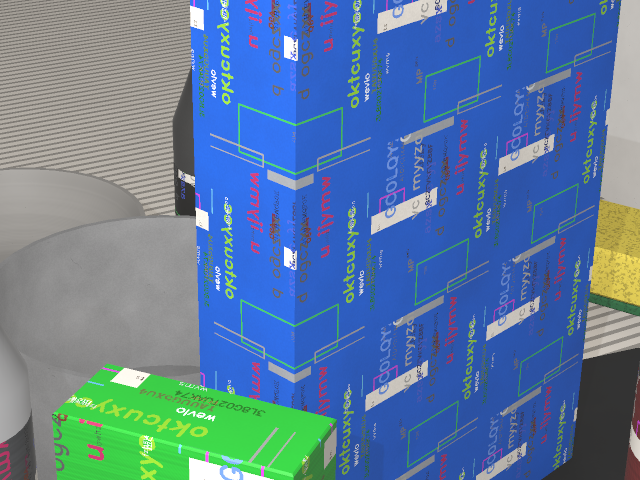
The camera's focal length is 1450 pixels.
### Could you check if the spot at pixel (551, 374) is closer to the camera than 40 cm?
no

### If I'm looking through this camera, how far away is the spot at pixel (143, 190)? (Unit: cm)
about 104.2 cm

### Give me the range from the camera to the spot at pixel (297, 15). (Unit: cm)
about 48.9 cm

